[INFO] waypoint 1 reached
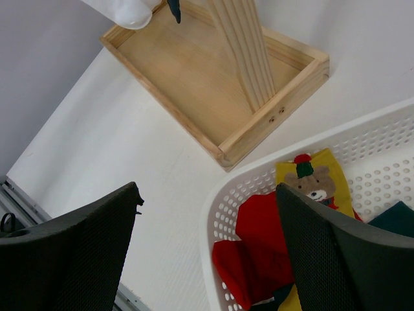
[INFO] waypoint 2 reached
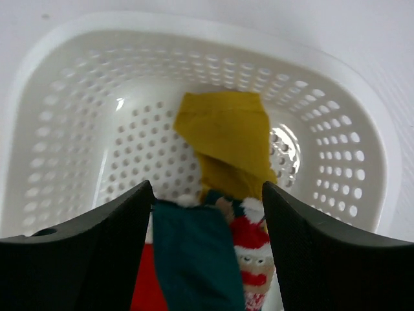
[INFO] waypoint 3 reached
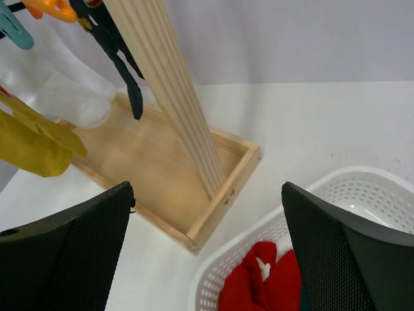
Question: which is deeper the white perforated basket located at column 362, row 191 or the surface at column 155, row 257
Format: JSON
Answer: {"value": "surface at column 155, row 257"}

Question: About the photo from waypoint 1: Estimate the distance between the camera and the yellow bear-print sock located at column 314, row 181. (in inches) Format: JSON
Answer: {"value_in": 11.2}

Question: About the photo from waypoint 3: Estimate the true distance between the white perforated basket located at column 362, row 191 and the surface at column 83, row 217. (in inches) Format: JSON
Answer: {"value_in": 16.8}

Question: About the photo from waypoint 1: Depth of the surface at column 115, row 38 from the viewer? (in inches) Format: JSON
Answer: {"value_in": 27.8}

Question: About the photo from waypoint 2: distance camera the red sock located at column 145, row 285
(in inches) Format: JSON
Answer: {"value_in": 9.3}

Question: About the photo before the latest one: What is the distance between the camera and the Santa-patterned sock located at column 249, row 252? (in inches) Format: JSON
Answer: {"value_in": 7.3}

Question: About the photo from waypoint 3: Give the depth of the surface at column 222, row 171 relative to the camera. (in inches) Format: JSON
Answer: {"value_in": 17.4}

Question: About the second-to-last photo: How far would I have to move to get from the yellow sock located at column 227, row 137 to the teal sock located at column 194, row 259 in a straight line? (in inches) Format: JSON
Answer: {"value_in": 4.0}

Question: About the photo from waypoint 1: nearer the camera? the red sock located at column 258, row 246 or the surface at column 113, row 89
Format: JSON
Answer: {"value": "red sock located at column 258, row 246"}

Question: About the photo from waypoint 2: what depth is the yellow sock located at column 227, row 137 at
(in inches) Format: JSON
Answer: {"value_in": 7.7}

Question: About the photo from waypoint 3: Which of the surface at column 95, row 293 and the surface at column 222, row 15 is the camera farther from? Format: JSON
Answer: {"value": "surface at column 222, row 15"}

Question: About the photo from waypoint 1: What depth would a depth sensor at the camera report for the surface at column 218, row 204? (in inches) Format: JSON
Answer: {"value_in": 12.1}

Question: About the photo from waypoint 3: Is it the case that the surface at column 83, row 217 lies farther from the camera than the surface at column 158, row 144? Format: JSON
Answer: {"value": false}

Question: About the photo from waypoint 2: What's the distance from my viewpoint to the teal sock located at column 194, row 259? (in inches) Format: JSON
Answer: {"value_in": 8.1}

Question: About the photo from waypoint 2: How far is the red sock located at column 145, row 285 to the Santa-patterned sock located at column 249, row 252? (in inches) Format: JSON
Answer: {"value_in": 4.5}

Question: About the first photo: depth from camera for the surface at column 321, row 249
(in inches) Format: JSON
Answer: {"value_in": 3.5}

